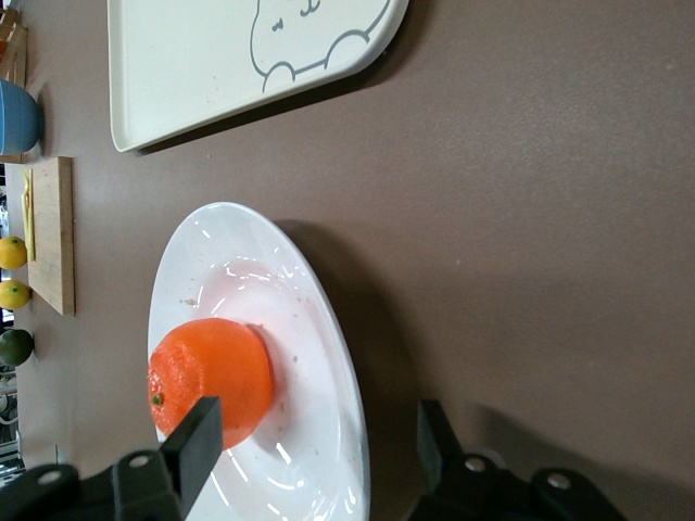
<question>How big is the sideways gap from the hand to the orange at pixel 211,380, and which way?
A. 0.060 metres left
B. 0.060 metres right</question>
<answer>A</answer>
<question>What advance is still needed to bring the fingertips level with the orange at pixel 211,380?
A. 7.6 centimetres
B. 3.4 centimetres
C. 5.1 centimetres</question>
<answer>C</answer>
